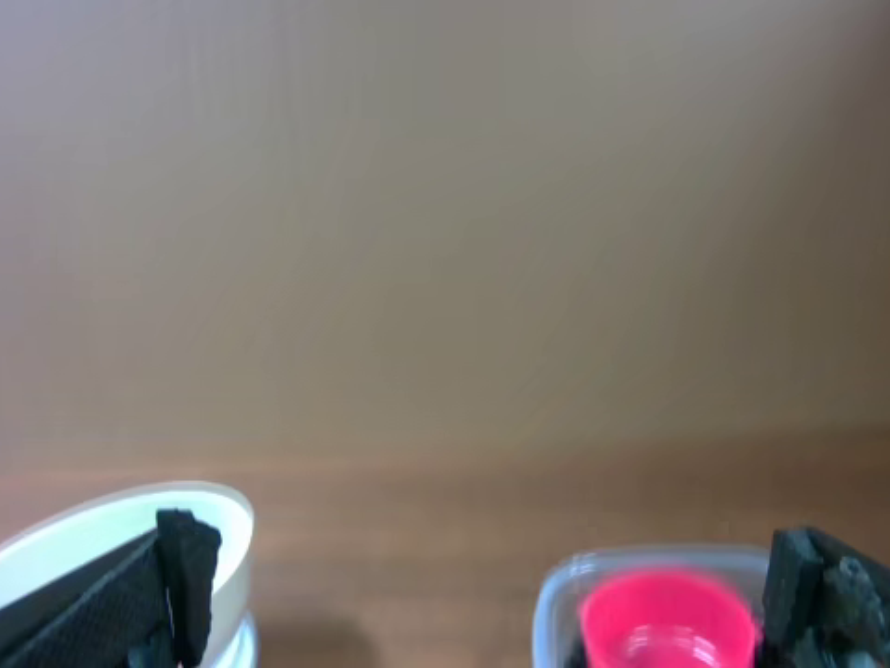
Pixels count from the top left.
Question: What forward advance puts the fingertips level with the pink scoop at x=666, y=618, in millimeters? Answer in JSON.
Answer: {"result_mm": 178}

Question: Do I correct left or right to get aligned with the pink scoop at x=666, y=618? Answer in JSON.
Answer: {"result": "right"}

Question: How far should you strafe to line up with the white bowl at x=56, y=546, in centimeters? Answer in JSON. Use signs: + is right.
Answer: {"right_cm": -29.3}

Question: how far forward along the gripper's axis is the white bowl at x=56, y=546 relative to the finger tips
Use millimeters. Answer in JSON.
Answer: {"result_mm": 229}

